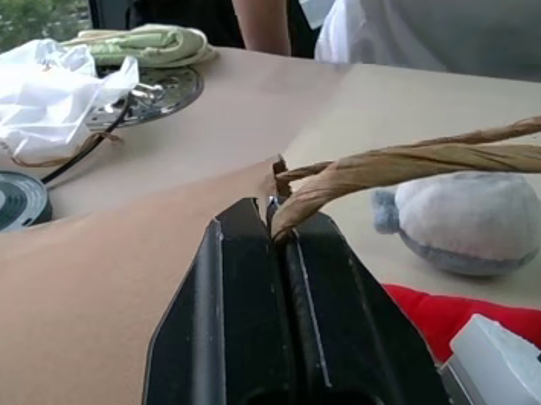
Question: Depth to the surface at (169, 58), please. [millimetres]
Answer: 717 mm.

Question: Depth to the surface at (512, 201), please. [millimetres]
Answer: 360 mm.

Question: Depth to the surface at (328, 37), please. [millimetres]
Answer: 882 mm.

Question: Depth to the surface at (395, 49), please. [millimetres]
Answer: 836 mm.

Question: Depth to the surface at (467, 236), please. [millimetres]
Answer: 359 mm.

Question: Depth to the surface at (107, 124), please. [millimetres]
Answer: 545 mm.

